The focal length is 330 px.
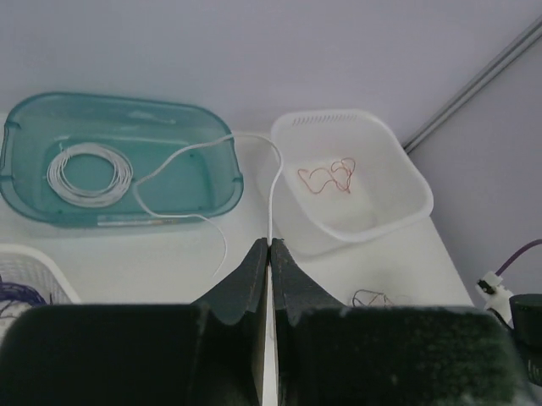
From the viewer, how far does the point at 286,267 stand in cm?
10.6

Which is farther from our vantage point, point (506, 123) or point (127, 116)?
point (506, 123)

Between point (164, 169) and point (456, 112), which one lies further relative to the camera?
point (456, 112)

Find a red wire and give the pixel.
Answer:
[329, 176]

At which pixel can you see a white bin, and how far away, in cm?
(406, 182), 75.6 cm

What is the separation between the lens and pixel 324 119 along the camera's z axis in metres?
0.72

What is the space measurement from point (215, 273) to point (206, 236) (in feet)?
0.24

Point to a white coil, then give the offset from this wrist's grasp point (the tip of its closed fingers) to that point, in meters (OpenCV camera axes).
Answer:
(89, 173), offset (-0.328, -0.079, 0.443)

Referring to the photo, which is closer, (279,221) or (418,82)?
(279,221)

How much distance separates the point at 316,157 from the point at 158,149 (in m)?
0.36

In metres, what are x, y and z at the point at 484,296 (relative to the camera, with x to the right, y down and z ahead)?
(0.354, 0.148, 0.550)

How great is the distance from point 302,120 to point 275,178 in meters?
0.17

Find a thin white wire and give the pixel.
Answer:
[273, 190]

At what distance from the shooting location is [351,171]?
2.783 ft

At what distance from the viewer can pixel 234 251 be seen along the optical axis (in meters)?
0.63

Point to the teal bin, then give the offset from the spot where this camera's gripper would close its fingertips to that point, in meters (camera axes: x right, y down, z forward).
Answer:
(25, 203), offset (-0.344, -0.024, 0.310)

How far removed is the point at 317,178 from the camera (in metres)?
0.80

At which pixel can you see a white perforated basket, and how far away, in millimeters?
[34,262], 426 millimeters

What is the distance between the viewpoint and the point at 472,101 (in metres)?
0.87

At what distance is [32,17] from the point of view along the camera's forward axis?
46.4 cm

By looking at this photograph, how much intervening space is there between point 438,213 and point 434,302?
1.009 ft

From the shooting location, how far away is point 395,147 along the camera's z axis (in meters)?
0.77

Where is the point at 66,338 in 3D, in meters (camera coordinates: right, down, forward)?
(-0.020, 0.013, 0.032)
